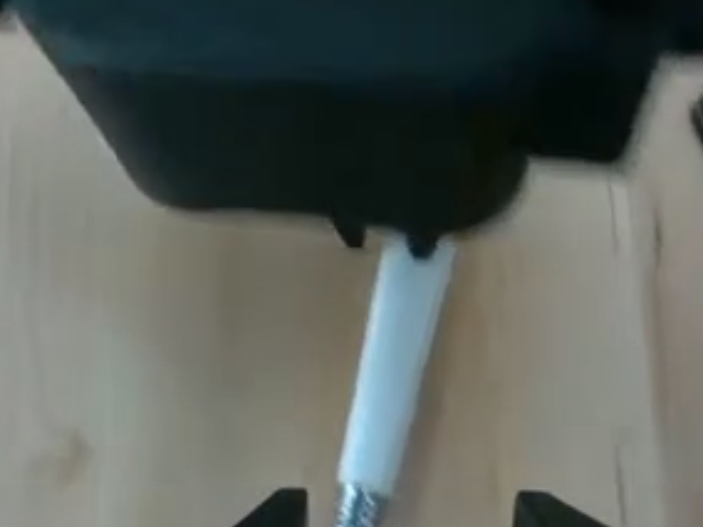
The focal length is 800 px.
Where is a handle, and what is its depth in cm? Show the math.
Position in the image: (414, 278)
Opposite edges: (360, 488), (418, 258)
Span in the image = √((418 - 360)² + (488 - 258)²) = 237 px
True span ≈ 5.8 cm
Distance from the camera = focal length · true span / span in the image = 800 · 5.8 / 237 = 19.6 cm
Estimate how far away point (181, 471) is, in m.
0.185
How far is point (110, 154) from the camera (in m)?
0.201
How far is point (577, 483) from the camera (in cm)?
19.7
